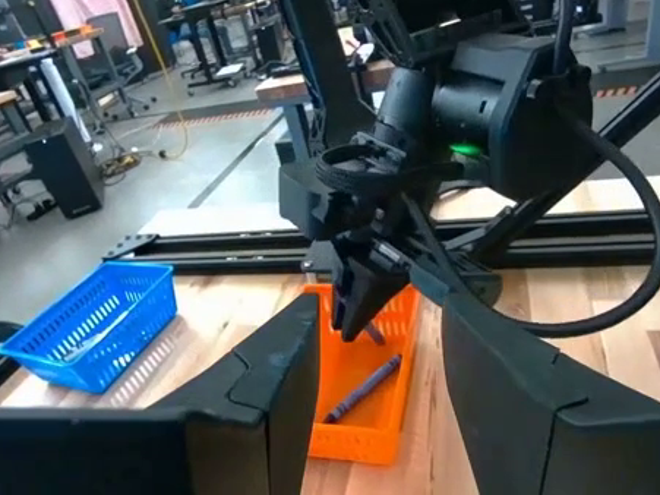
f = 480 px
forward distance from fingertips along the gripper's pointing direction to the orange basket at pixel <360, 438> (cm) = 15.2
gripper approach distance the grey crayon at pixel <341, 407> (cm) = 21.4
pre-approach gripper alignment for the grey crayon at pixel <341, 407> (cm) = left 1.2 and down 20.5
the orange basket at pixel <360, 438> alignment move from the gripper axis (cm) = right 0.1 and down 17.8
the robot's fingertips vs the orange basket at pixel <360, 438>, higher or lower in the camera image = higher
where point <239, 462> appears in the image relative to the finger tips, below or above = below
